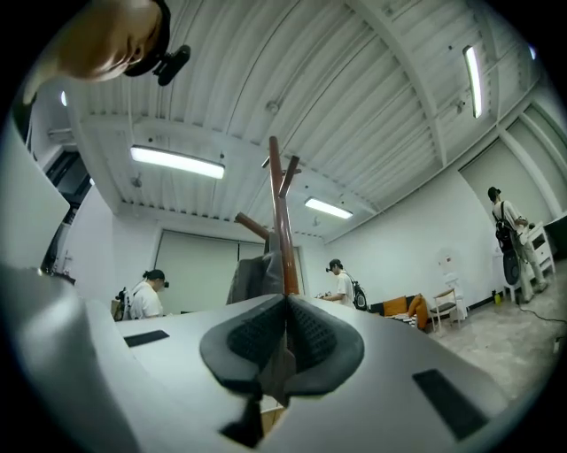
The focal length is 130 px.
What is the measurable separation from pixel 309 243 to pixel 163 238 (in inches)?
183.01

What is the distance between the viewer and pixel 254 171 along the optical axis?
2299mm

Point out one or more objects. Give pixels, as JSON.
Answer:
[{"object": "pole", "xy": [282, 222]}]

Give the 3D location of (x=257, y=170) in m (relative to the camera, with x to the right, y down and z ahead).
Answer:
(-0.491, -1.015, 2.285)

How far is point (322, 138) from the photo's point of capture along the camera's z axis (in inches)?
74.55

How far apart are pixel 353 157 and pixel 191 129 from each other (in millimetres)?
2710

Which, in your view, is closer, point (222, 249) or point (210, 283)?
point (210, 283)

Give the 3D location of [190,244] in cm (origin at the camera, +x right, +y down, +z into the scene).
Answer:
(-251.0, 47.5, 312.7)

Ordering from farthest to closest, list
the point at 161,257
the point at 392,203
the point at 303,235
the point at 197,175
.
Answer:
1. the point at 303,235
2. the point at 392,203
3. the point at 161,257
4. the point at 197,175

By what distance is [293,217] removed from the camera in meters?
3.852

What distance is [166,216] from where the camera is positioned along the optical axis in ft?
9.251

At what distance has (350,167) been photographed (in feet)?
8.027

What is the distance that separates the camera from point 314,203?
8.322 feet

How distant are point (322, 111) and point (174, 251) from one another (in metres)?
4.242

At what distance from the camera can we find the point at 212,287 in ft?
9.789

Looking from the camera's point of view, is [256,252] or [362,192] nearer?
[362,192]

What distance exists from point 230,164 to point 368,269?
14.682 feet

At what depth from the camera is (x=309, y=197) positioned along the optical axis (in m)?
2.449
